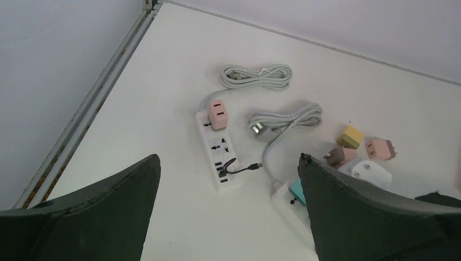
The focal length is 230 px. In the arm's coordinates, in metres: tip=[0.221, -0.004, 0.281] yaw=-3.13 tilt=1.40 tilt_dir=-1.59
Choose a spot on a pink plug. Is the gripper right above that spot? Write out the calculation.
Pink plug: at (218, 116)
Going straight down, the gripper lands at: (203, 224)
Offset right in the picture: about 0.012 m
Offset up in the picture: about 0.166 m
Picture right, in the arm's axes = (cos(yaw), sin(yaw)) = (cos(-3.13), sin(-3.13)) = (-1.000, -0.012)
Picture up, in the arm's axes = (-sin(yaw), cos(yaw)) = (0.012, -1.000)
Move = offset right * picture right + offset up * picture up = 0.012 * (-1.000, -0.012) + 0.166 * (0.012, -1.000) = (-0.010, -0.166) m
Target = tip + move = (0.221, -0.004) + (-0.010, -0.166) = (0.211, -0.170) m
Distance to move = sqrt((-0.010)^2 + (-0.166)^2) = 0.166 m
Lined up (within 0.02 m)? 0.166 >= 0.02, so no
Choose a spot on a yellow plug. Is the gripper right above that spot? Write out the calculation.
Yellow plug: at (349, 140)
Going straight down, the gripper lands at: (203, 224)
Offset right in the picture: about 0.296 m
Offset up in the picture: about 0.169 m
Picture right, in the arm's axes = (cos(yaw), sin(yaw)) = (cos(-3.13), sin(-3.13)) = (-1.000, -0.012)
Picture up, in the arm's axes = (-sin(yaw), cos(yaw)) = (0.012, -1.000)
Move = offset right * picture right + offset up * picture up = 0.296 * (-1.000, -0.012) + 0.169 * (0.012, -1.000) = (-0.294, -0.173) m
Target = tip + move = (0.221, -0.004) + (-0.294, -0.173) = (-0.073, -0.177) m
Distance to move = sqrt((-0.294)^2 + (-0.173)^2) = 0.341 m
Lined up (within 0.02 m)? 0.341 >= 0.02, so no
